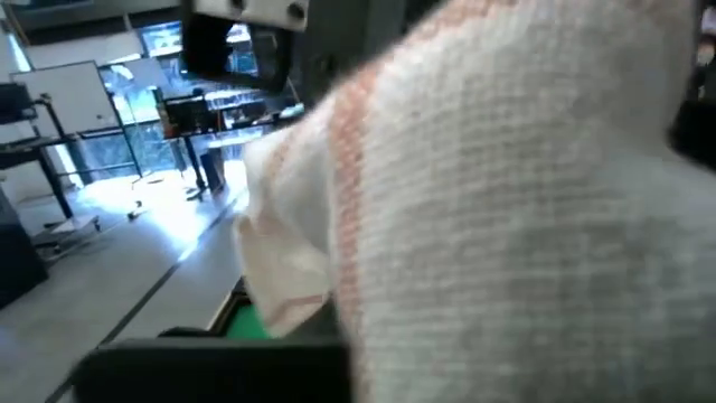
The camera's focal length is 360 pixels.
Comparing the surface at (82, 254) and the surface at (29, 357), the smaller distance from the camera belongs to the surface at (29, 357).
Seen from the camera, of the surface at (154, 328) and the surface at (109, 250) the further one is the surface at (109, 250).
The surface at (179, 305) lies at roughly 7.3 ft from the camera.
In camera coordinates, the surface at (110, 300) has a depth of 7.9 ft.
The surface at (134, 307) has a depth from the camera of 7.5 ft.
Taking depth into account, the surface at (179, 305) and the surface at (110, 300) are 1.9 ft apart.
